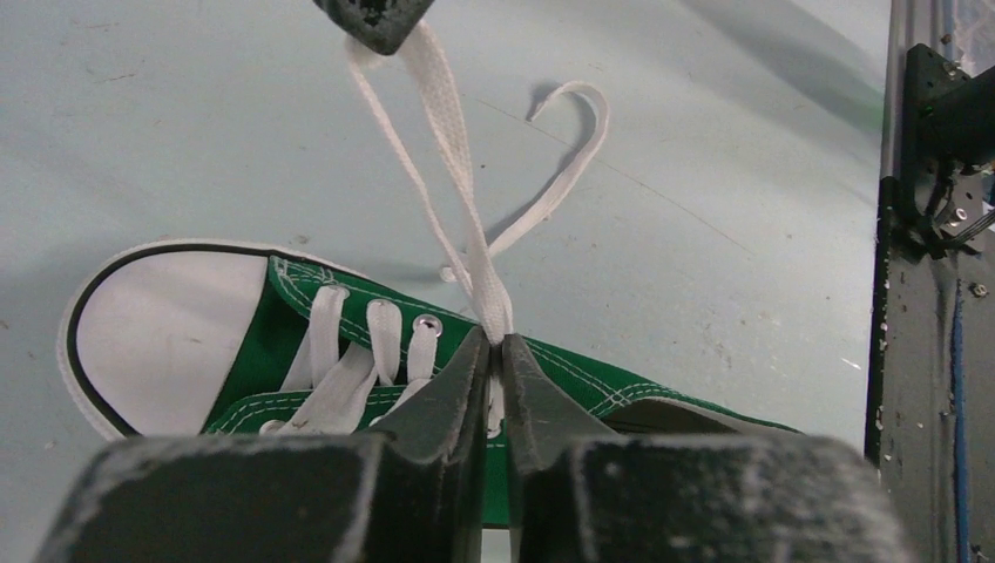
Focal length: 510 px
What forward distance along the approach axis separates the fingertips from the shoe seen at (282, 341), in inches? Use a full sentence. The along-axis distance from the fingertips to the shoe seen at (282, 341) works out to 0.4 inches.
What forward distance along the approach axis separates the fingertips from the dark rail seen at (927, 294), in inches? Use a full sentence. The along-axis distance from the fingertips to the dark rail seen at (927, 294) works out to 5.1 inches.
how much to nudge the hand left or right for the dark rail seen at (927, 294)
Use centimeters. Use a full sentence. The off-center distance of the dark rail seen at (927, 294) from the gripper centerline is 29.8 centimeters to the right.
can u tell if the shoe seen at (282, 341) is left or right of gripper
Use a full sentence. Measured against the claw, the shoe seen at (282, 341) lies left.
